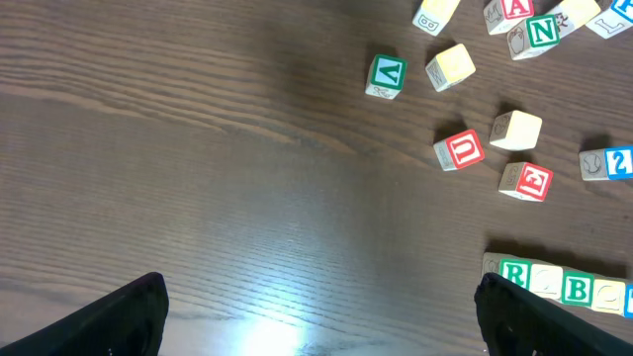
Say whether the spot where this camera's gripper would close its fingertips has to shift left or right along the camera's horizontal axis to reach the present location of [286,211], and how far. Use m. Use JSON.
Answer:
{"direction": "left", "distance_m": 0.032}

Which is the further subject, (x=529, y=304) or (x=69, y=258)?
(x=69, y=258)

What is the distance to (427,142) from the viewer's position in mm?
328

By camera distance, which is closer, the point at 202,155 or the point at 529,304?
the point at 529,304

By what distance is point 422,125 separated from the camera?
0.328 m

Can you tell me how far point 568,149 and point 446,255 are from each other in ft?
0.555

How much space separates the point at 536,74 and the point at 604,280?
21.1 centimetres

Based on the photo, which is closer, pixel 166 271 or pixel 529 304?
pixel 529 304

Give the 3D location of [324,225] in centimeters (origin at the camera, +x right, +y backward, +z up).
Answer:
(0.6, -32.3, -4.7)

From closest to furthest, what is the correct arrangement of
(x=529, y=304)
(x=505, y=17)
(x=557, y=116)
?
(x=529, y=304) → (x=505, y=17) → (x=557, y=116)

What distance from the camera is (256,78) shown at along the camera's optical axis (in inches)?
12.83

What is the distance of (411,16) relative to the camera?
0.332 m

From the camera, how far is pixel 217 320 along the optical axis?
12.50 inches

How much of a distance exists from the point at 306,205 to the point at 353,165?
62 millimetres

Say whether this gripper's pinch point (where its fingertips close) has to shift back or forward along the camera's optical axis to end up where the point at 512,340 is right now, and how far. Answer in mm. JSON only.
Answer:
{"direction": "back", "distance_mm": 21}

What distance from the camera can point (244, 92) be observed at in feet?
1.067

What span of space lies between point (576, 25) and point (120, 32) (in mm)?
451

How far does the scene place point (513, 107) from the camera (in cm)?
33.1

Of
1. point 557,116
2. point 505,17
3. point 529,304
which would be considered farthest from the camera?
point 557,116

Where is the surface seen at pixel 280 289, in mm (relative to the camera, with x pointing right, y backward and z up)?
(-38, -320, -110)

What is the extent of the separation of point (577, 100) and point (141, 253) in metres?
0.473

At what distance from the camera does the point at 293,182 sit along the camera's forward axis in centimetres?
32.3

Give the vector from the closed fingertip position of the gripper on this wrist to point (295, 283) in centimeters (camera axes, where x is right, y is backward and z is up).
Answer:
(-2.3, -22.5, -7.0)

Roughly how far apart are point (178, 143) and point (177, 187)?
4.4 centimetres

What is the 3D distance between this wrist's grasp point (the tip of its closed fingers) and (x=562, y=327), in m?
0.059

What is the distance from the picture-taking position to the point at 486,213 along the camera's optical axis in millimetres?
327

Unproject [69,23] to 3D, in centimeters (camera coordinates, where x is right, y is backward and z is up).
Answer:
(-25.4, -32.4, 15.9)
